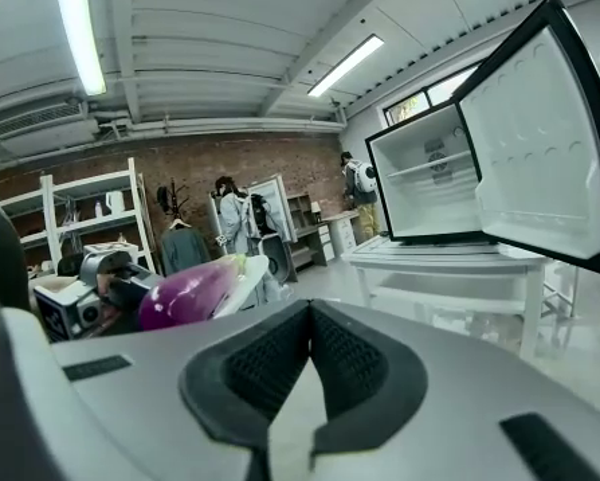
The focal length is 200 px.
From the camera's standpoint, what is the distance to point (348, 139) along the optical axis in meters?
4.095

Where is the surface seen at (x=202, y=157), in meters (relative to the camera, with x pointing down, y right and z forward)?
(-1.202, -1.506, 2.750)

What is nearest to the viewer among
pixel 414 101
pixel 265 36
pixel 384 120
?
pixel 265 36

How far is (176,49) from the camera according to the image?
134.2 cm

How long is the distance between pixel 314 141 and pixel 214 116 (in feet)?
6.730

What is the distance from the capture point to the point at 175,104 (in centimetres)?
226.4

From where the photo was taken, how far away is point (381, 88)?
295.0cm

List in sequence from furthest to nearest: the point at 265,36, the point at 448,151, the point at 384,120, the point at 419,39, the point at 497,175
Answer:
the point at 384,120
the point at 419,39
the point at 265,36
the point at 448,151
the point at 497,175

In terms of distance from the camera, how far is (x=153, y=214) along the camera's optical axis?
243.1 cm

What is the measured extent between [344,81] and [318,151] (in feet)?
4.917

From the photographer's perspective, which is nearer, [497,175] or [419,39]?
[497,175]

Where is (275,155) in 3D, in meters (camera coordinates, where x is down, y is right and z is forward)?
(-1.521, -0.451, 3.421)

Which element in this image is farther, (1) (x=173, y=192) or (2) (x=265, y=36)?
(1) (x=173, y=192)

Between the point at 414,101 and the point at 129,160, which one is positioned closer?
the point at 129,160

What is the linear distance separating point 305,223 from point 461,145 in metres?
3.082

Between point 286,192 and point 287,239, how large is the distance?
1386 millimetres

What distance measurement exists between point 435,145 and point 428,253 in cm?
48.2

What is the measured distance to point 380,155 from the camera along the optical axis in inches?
31.33

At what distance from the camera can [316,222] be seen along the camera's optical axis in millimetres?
3714

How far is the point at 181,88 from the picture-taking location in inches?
78.36

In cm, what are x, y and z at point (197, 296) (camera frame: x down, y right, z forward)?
(4.9, -8.6, 16.6)

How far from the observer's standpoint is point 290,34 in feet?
5.054

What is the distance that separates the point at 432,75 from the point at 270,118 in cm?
286.3
